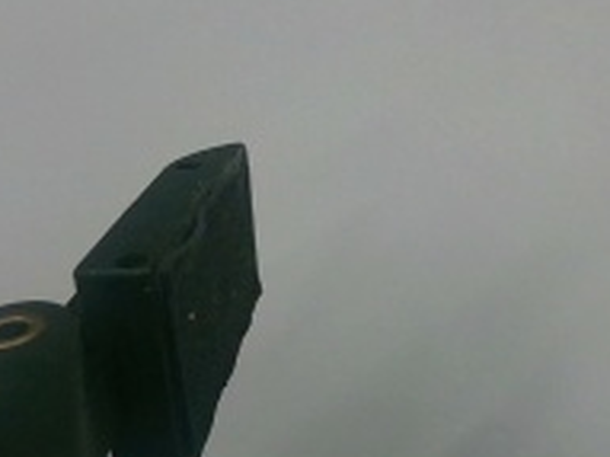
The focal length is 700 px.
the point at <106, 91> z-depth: 23.0 cm
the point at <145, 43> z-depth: 24.4 cm
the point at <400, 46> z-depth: 23.4 cm
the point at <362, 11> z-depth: 24.7 cm
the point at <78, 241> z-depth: 19.3 cm
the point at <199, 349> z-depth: 8.4 cm
